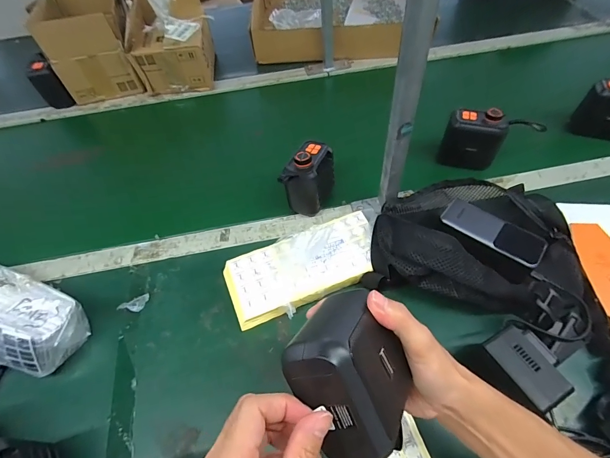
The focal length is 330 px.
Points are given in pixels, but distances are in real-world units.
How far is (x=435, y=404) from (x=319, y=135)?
2.240ft

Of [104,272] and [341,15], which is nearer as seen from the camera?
[104,272]

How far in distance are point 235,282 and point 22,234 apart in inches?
21.87

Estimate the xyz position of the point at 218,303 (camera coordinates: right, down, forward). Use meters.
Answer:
(-0.120, 0.103, 0.461)

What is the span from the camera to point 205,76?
0.743 meters

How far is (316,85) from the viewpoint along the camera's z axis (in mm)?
804

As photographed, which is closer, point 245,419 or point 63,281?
point 245,419

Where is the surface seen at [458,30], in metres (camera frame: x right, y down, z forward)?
(0.488, -0.631, 1.058)

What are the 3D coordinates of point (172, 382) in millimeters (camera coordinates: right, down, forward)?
(-161, 186, 404)

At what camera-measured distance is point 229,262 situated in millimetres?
467

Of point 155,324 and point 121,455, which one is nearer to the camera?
point 121,455

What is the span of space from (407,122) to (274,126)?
0.475 metres

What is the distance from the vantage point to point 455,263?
39.9cm

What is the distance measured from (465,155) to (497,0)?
2.393ft

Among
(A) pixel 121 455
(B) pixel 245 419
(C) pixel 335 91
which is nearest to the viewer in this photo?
(B) pixel 245 419

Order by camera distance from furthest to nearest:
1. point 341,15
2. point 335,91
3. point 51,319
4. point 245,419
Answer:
1. point 341,15
2. point 335,91
3. point 51,319
4. point 245,419

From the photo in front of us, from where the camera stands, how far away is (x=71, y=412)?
1.278 feet

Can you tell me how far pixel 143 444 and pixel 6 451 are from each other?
11.9 centimetres

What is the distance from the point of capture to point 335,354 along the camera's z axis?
0.201 metres

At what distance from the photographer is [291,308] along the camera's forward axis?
42.2 centimetres

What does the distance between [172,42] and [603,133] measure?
856 mm

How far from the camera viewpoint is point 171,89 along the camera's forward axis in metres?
0.762

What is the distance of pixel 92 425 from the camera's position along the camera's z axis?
379 millimetres
